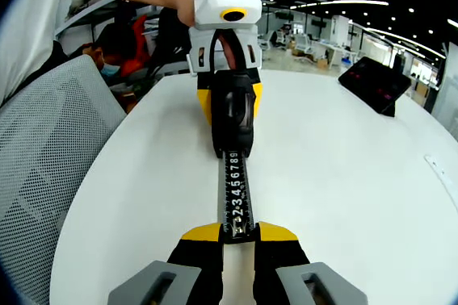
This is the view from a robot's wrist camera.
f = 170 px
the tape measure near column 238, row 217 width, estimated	0.021 meters
